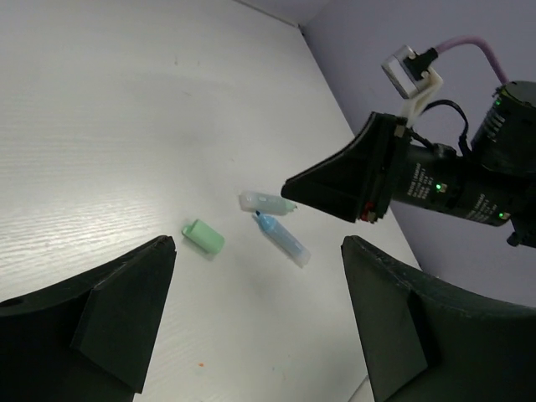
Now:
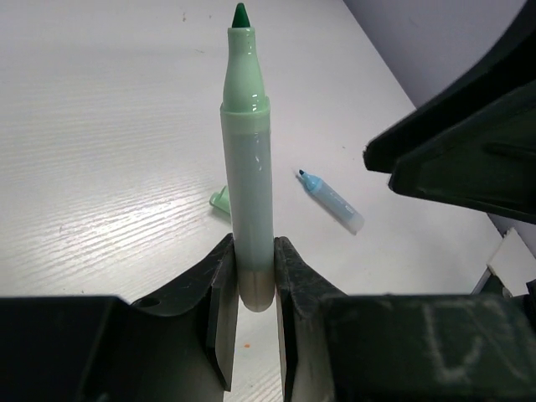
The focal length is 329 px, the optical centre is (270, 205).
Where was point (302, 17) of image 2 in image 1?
[278, 72]
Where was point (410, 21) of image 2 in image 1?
[368, 89]
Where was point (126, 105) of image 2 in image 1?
[117, 136]
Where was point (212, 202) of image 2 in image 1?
[183, 232]
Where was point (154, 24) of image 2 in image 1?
[149, 65]
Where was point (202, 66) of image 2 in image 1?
[187, 107]
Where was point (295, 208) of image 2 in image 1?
[253, 243]
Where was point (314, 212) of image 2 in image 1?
[269, 247]
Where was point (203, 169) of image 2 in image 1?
[178, 200]
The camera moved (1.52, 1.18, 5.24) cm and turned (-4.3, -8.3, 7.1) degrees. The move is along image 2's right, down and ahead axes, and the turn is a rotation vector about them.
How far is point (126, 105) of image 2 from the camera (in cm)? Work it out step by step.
In image 1: (117, 136)
Lens distortion: small
Without the rotation = (117, 136) rotated by (4.3, 8.3, -7.1) degrees = (161, 130)
Disparity in x = 161 - 126 = 35 px
Pixels from centre = 161 - 270 = -109 px
Depth = (focal length · move right - pixels from centre · move ahead) / disparity = (329 · 1.52 - (-109) · 5.24) / 35 = (500.08 - (-571.16)) / 35 = 1071.24 / 35 = 30.6 cm
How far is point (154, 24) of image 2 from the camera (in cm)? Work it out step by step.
In image 1: (149, 65)
Lens distortion: small
Without the rotation = (149, 65) rotated by (4.3, 8.3, -7.1) degrees = (180, 55)
Disparity in y = 55 - 24 = 31 px
Pixels from centre = 55 - 205 = -150 px
Depth = (focal length · move down - pixels from centre · move ahead) / disparity = (329 · 1.18 - (-150) · 5.24) / 31 = (388.22 - (-786)) / 31 = 1174.22 / 31 = 37.9 cm
